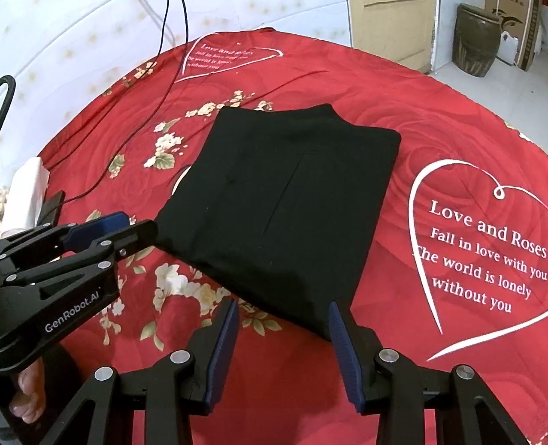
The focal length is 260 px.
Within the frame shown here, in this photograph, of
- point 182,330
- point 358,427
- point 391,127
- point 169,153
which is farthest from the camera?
point 169,153

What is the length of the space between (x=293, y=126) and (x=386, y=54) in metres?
1.10

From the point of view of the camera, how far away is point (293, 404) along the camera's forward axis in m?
0.16

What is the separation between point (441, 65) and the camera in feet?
4.26

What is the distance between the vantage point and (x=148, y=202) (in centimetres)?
30.1

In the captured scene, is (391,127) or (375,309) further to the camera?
(391,127)

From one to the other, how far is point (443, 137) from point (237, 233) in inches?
10.09

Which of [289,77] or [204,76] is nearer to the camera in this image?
[289,77]

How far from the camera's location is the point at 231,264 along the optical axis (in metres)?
0.22

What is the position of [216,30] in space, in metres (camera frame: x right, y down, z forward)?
(-0.146, -0.485, 0.522)

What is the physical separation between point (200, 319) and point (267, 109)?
274 mm

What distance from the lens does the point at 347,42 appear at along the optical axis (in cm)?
79.8

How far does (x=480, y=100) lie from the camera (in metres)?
1.11

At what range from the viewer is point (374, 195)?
219 millimetres

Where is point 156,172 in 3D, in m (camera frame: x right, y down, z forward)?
(-0.156, -0.068, 0.324)

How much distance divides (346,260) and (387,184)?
0.08 m

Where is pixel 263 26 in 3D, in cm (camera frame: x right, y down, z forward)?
(-3.3, -54.7, 58.6)

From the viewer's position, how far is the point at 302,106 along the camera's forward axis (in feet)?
1.06

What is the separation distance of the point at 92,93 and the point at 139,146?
0.27m

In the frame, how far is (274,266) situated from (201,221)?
0.09 meters

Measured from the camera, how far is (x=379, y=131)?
24.9 centimetres

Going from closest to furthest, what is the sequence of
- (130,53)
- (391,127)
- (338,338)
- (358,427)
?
1. (338,338)
2. (358,427)
3. (391,127)
4. (130,53)

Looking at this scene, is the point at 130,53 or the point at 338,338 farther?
the point at 130,53
